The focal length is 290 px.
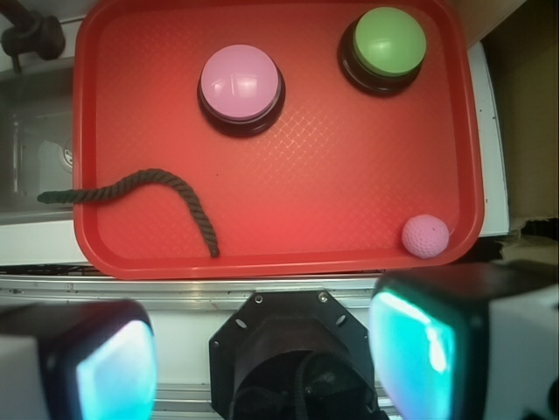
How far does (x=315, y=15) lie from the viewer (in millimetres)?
294

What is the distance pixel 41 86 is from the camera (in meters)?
0.292

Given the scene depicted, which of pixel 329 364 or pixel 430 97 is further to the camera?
pixel 430 97

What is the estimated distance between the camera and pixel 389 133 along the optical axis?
0.955ft

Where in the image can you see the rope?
[150,180]

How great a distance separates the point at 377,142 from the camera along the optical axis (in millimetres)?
290

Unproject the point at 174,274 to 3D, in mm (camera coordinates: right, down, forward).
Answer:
(-88, 57, 275)

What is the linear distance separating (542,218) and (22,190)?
539mm

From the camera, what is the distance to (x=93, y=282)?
28.0 cm

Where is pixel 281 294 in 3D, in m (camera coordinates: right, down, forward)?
(0.014, 0.074, 0.267)

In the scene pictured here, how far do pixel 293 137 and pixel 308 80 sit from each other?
0.062 m

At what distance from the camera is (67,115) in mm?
291

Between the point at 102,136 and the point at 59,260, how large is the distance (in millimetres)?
135

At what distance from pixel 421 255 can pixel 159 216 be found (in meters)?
0.260

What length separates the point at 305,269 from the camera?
0.277 meters

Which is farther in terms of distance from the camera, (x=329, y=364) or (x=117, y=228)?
(x=117, y=228)

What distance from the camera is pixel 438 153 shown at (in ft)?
0.954
